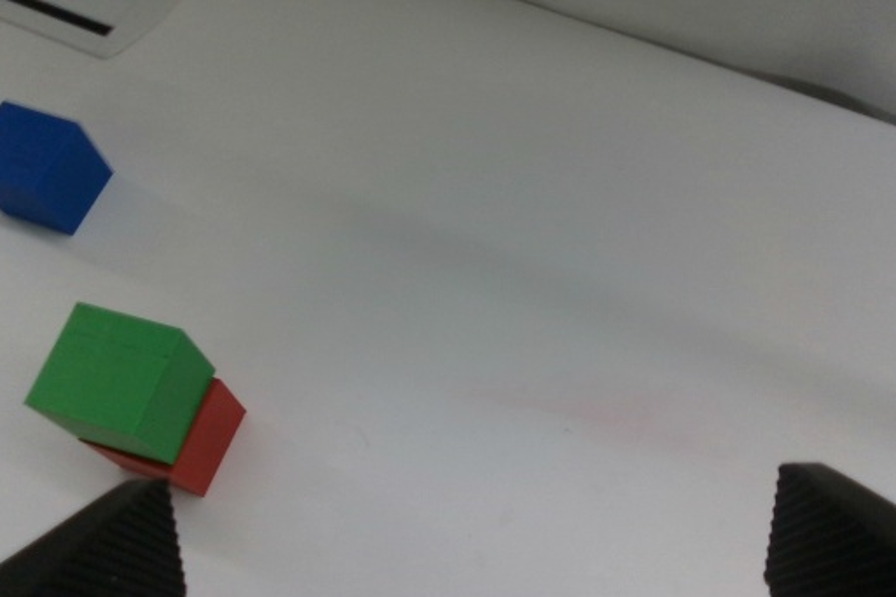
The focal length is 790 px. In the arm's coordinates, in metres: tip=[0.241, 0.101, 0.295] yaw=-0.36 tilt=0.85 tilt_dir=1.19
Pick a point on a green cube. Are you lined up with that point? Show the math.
Green cube: pixel (119, 377)
Going straight down, the gripper lands: below the picture
Error right in the picture ≈ -0.141 m
Error up in the picture ≈ 0.105 m
Picture right, in the arm's axes = (cos(yaw), sin(yaw)) = (cos(-0.36), sin(-0.36)) = (0.936, -0.352)
Picture up, in the arm's axes = (-sin(yaw), cos(yaw)) = (0.352, 0.936)
Move = error right × picture right + error up × picture up = -0.141 × (0.936, -0.352) + 0.105 × (0.352, 0.936) = (-0.095, 0.148) m
Goal = tip + move = (0.241, 0.101) + (-0.095, 0.148) = (0.146, 0.249) m
Distance to move = √((-0.095)² + 0.148²) = 0.176 m
Lined up (within 0.02 m)? 0.176 ≥ 0.02, so no
